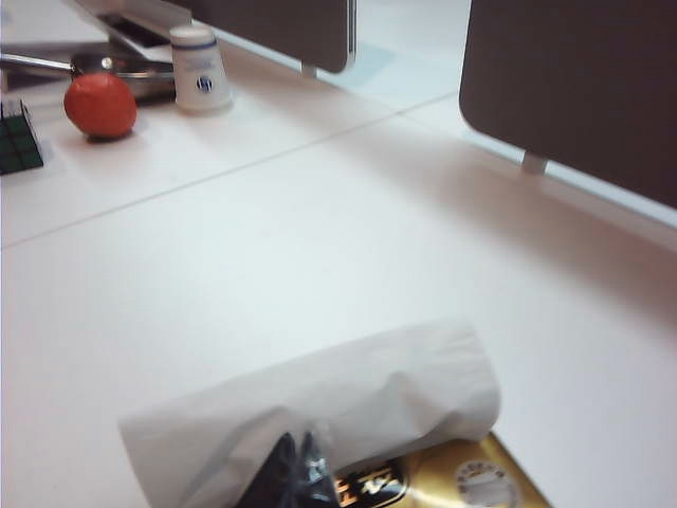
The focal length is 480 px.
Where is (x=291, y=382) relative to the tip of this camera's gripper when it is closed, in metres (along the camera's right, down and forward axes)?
(-0.009, 0.007, 0.068)

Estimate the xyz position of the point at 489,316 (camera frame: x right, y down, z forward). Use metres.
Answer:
(0.100, 0.044, 0.332)

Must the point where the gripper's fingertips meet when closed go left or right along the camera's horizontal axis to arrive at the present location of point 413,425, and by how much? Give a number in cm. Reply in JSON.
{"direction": "right", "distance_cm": 3.3}

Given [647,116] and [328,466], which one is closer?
[328,466]

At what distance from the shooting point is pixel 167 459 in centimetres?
14.8

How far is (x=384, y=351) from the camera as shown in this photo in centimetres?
17.6

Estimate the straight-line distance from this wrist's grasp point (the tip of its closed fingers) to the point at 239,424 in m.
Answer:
0.065

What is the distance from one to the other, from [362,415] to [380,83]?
630 mm

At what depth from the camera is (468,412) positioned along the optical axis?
173 millimetres

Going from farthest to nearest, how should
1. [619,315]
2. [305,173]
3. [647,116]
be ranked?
[305,173] → [647,116] → [619,315]

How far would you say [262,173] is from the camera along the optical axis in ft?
1.632

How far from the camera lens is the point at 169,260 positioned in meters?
0.383

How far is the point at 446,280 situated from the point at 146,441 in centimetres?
25.7

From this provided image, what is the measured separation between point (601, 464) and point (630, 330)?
0.110m

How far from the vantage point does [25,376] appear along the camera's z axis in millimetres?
293

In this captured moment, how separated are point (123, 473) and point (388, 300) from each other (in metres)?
0.192

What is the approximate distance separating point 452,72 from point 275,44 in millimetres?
279

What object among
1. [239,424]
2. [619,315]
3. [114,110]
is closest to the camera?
[239,424]

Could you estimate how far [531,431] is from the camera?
0.861 ft

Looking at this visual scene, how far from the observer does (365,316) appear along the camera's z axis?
33.2 cm

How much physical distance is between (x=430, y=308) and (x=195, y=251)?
0.194 metres

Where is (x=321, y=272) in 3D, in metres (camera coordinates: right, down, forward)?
(-0.018, 0.016, 0.371)

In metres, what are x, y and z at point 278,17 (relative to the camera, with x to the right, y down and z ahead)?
(-0.098, -0.348, 0.717)

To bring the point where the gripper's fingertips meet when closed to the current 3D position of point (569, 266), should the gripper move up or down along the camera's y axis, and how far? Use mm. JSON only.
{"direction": "up", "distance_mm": 26}

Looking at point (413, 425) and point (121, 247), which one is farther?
point (121, 247)

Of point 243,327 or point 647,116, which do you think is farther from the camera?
point 647,116

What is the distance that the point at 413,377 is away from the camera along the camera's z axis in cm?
16.9
